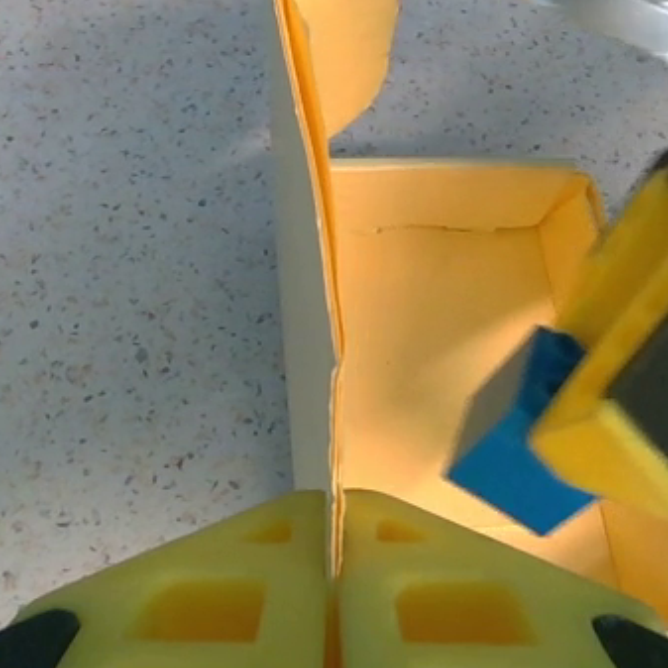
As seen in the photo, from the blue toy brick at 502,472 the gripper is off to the left.
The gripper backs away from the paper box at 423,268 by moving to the left.
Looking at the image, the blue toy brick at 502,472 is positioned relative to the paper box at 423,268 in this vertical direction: down.
